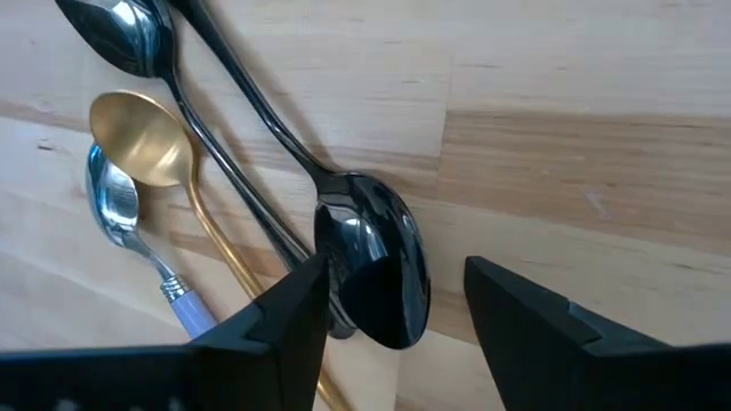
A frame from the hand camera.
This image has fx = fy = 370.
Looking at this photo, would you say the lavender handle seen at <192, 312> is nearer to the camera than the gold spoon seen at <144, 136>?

Nope.

